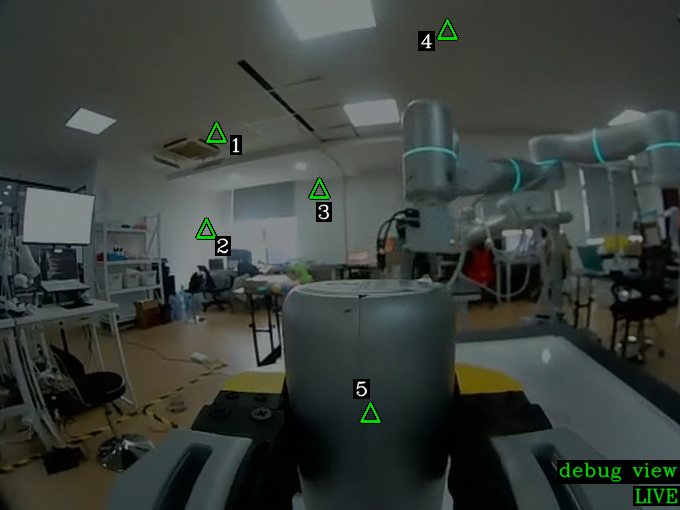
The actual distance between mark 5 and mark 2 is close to 6.03 m.
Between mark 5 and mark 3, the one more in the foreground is mark 5.
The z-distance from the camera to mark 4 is 1.64 m.
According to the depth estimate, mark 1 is 3.39 m from the camera.
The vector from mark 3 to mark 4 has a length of 3.68 m.
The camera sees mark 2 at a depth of 5.44 m.
